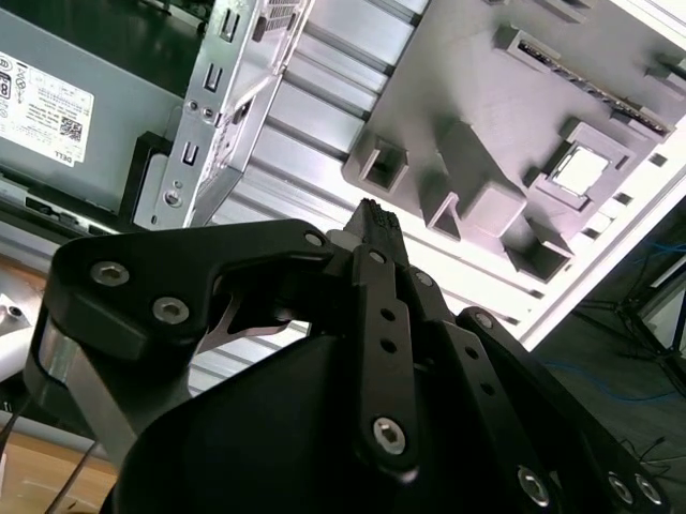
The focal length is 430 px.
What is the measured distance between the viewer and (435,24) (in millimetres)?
309

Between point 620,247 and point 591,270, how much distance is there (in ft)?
0.11

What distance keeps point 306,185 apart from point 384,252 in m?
0.27

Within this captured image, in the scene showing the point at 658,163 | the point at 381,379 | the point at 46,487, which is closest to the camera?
the point at 381,379

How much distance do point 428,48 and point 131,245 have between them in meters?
0.30

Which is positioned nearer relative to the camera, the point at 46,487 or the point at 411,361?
the point at 411,361

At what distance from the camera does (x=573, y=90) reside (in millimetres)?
326

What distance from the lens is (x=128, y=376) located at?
0.235 feet

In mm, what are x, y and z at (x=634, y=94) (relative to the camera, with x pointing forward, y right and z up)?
(325, 226, 124)

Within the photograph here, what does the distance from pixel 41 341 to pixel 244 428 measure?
0.05 meters

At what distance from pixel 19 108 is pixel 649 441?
2384mm

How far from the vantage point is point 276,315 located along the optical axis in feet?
0.38

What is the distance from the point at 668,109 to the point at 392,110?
215 millimetres

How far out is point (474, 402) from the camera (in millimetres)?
78

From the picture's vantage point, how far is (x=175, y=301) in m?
0.08

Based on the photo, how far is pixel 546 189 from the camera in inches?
14.07

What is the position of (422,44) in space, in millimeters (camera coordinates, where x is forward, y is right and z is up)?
(317, 61, 158)

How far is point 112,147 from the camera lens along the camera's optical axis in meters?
0.21

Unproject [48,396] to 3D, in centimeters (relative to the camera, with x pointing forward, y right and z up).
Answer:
(8.2, -5.7, -2.8)

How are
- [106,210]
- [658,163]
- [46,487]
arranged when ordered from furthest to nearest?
[46,487] → [658,163] → [106,210]

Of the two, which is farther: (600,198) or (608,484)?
(600,198)

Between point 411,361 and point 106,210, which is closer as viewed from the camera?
point 411,361

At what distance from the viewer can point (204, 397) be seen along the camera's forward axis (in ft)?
0.21
